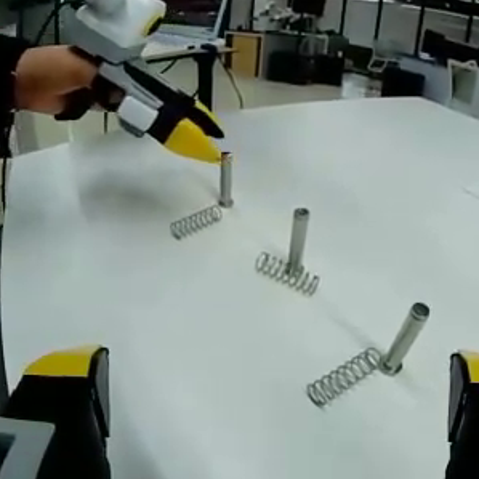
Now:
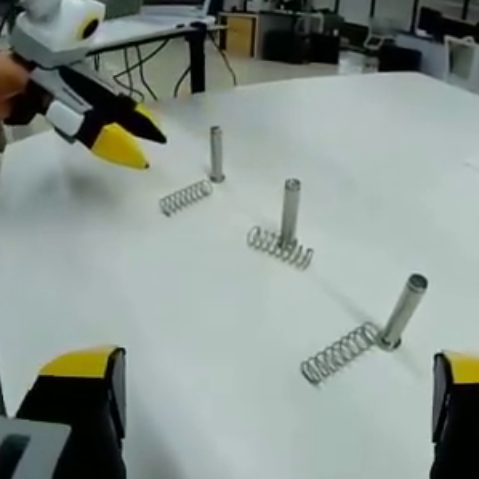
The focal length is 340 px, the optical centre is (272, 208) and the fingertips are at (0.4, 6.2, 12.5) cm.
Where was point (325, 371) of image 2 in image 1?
[330, 394]
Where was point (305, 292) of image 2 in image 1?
[310, 318]
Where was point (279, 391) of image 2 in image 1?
[282, 415]
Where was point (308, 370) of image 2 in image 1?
[314, 393]
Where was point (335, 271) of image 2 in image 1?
[340, 297]
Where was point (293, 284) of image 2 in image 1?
[299, 310]
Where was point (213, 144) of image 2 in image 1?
[223, 170]
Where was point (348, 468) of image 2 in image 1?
out of view
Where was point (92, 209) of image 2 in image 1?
[101, 227]
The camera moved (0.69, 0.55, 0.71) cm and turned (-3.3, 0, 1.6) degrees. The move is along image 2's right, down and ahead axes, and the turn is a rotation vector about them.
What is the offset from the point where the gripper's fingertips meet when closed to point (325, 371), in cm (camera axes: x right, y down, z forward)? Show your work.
Match in image 1: (330, 394)
Lens distortion: too large to triangulate
Depth by eye ≈ 18.1 cm
Right of the camera ≈ 3.1 cm
Down from the camera ≈ 9.5 cm
Offset = (right, down, depth) - fingertips = (3.1, 9.5, 18.1) - (0.4, 6.2, 12.5) = (2.7, 3.3, 5.6) cm
Between the fingers? no
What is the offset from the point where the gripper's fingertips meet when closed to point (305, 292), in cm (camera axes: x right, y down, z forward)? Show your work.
Match in image 1: (310, 318)
Lens distortion: small
Without the rotation = (310, 318) rotated by (3.3, 0, -1.6) degrees = (312, 296)
Shift in x = 312 - 305 = 7 px, too small to triangulate
Depth by eye ≈ 23.2 cm
Right of the camera = (x - centre x) · depth / focal length = (305 - 272) · 23.2 / 340 = 2.3 cm
Down from the camera = (y - centre y) · depth / focal length = (292 - 208) · 23.2 / 340 = 5.7 cm
Offset = (right, down, depth) - fingertips = (2.3, 5.7, 23.2) - (0.4, 6.2, 12.5) = (1.9, -0.5, 10.7) cm
Between the fingers? no
